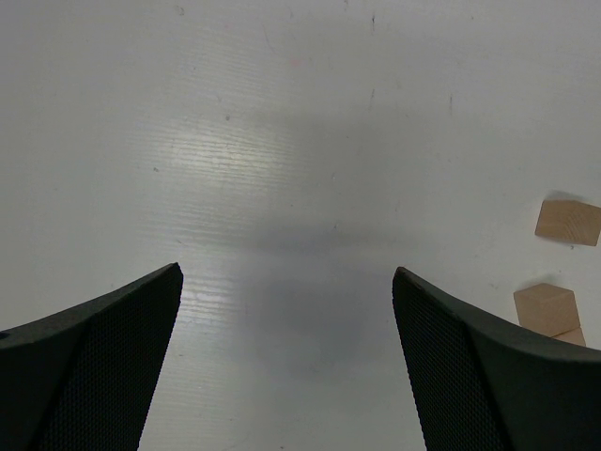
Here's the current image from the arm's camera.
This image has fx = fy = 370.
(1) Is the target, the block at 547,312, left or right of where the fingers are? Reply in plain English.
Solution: To grasp the block at 547,312, the jaws have to slide right.
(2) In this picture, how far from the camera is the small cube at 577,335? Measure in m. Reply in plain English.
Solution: Judging by eye, the small cube at 577,335 is 0.284 m from the camera.
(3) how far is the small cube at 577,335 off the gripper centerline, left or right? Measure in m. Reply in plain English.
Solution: The left-right offset of the small cube at 577,335 with respect to the end effector is 0.223 m to the right.
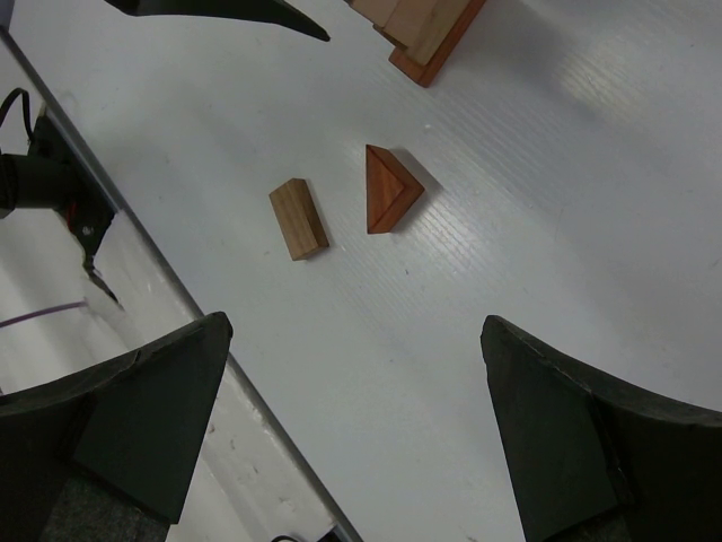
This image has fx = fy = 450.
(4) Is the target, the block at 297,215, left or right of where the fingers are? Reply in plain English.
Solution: To grasp the block at 297,215, the jaws have to slide left.
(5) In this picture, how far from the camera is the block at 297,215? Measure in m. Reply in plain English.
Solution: Judging by eye, the block at 297,215 is 0.349 m from the camera.
